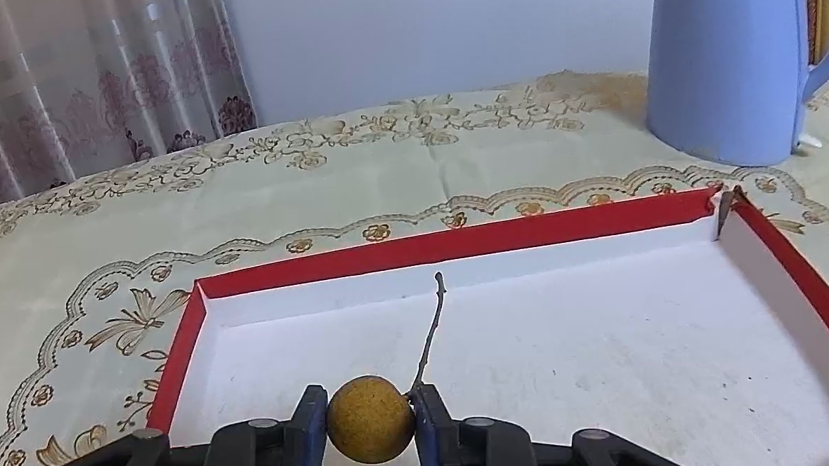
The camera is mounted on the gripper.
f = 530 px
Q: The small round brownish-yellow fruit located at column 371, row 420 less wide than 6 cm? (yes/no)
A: Yes.
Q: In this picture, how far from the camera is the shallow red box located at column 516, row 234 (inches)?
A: 10.8
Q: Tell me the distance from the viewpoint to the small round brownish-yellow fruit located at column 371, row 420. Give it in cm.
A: 12.8
